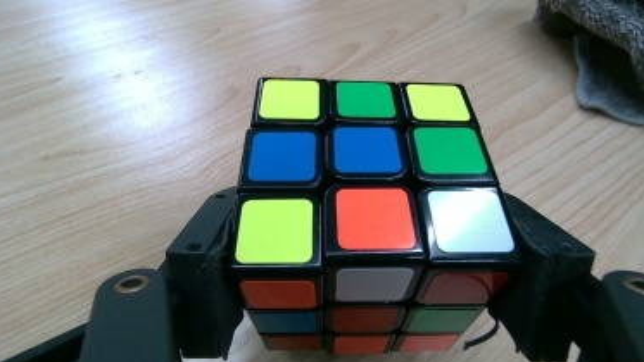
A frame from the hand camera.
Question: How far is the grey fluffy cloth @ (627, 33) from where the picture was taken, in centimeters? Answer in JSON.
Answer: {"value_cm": 21.0}

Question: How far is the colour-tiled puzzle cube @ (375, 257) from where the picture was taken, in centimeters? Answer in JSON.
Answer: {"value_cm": 6.8}

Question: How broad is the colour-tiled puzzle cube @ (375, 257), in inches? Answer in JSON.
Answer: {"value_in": 2.1}

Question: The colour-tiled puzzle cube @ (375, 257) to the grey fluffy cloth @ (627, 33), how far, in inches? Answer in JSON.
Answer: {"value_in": 9.5}

